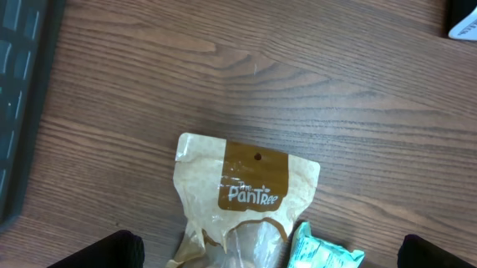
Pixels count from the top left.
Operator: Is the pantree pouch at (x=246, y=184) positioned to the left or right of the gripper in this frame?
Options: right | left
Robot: left
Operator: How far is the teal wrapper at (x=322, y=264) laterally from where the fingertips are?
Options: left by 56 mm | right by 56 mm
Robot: right by 56 mm
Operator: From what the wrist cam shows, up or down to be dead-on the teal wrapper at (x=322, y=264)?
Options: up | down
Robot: down
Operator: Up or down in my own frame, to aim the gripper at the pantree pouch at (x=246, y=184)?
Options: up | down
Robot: down
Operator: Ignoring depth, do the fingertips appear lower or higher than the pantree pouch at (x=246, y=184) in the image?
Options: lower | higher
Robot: lower
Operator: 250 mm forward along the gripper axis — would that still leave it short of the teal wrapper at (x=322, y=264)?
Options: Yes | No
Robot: No
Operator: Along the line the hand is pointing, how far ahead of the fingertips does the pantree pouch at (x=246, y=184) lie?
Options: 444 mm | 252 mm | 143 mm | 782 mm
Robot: 143 mm
